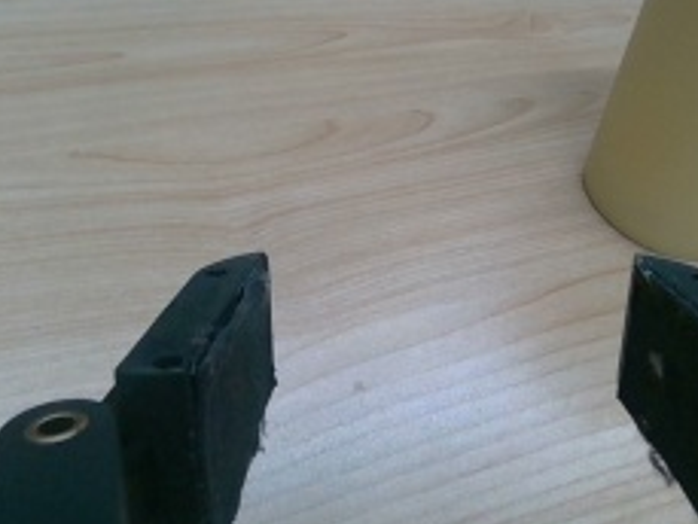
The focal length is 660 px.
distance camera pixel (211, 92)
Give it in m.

0.271 meters.

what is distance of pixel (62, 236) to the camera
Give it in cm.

About 21.7 centimeters from the camera.

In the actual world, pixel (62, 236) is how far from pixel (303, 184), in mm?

About 83 millimeters.

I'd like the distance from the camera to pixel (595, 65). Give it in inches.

Estimated at 12.5 inches.

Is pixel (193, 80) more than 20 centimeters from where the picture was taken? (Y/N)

Y

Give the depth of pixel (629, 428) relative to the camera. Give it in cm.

It's roughly 19.6 centimeters from the lens.

